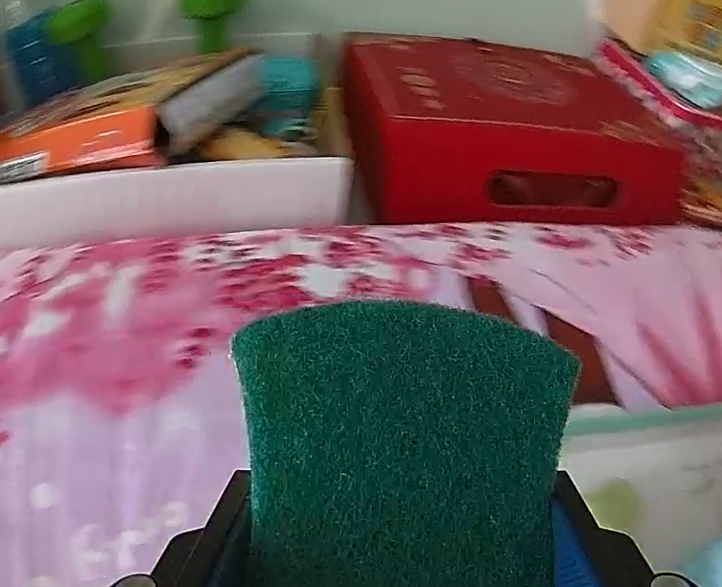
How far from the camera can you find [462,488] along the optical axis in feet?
0.315

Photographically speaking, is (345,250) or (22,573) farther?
(345,250)

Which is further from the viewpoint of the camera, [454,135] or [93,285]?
[454,135]

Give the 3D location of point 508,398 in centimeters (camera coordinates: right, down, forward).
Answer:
(2.9, 2.0, 10.5)

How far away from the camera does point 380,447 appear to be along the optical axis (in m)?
0.099

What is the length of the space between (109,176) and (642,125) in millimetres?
513

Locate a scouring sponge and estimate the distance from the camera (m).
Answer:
(398, 532), 0.091 m

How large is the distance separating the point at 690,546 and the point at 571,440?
91 millimetres

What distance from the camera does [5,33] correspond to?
0.478m

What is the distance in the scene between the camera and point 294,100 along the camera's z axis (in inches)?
21.46

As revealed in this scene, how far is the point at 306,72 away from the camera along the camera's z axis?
565 mm

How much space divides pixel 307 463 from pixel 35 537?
20.5 centimetres

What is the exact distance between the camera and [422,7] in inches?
24.16

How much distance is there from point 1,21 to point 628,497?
76.7 cm

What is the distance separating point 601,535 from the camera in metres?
0.084

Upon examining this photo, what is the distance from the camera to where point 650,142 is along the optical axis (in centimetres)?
49.4

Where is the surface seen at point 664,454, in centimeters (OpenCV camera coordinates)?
(17.3, 8.9, 27.1)

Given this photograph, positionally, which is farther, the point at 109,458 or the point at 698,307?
the point at 698,307
